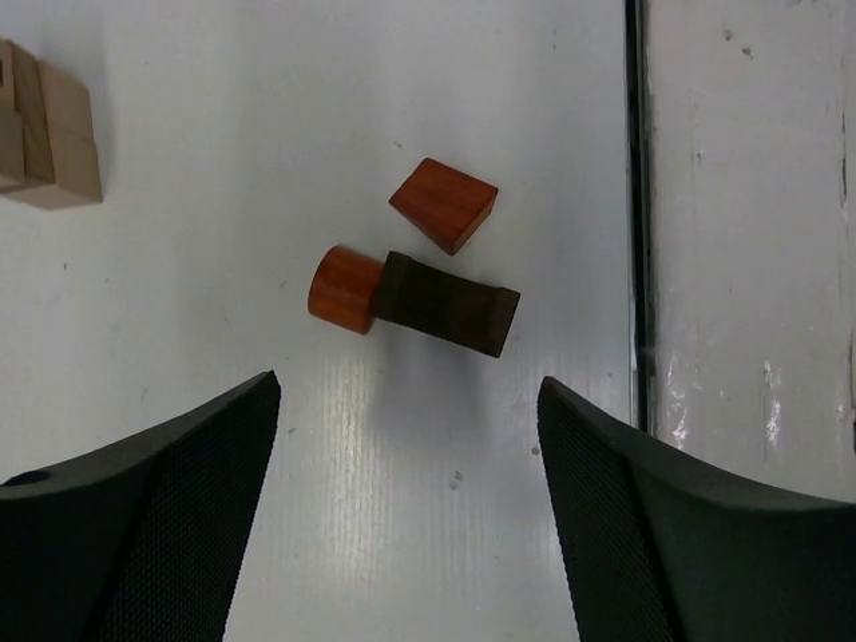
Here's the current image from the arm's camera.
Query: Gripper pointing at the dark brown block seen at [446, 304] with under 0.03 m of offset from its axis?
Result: no
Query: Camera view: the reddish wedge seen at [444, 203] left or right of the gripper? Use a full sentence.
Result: The lateral correction needed for the reddish wedge seen at [444, 203] is to the right.
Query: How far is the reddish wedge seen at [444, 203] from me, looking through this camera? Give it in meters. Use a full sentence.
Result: The reddish wedge seen at [444, 203] appears at a camera distance of 0.228 m.
